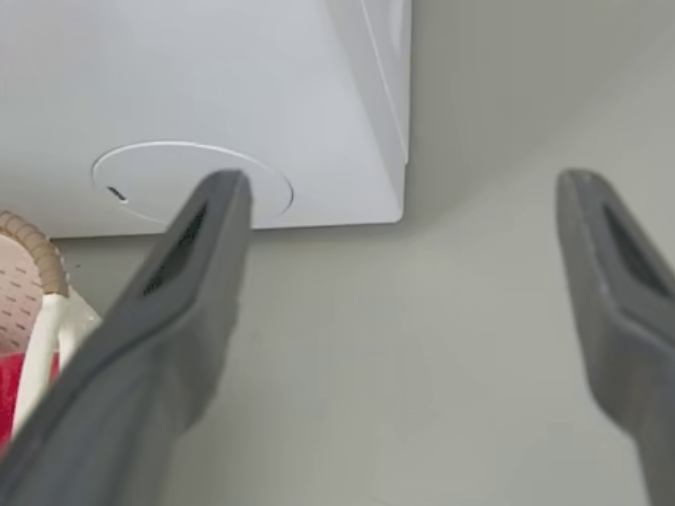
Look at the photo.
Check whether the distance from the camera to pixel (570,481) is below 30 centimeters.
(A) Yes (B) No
(B) No
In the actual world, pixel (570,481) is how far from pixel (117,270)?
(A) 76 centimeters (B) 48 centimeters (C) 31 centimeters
(C) 31 centimeters
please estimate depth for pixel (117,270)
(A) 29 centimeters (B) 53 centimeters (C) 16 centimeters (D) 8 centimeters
(B) 53 centimeters
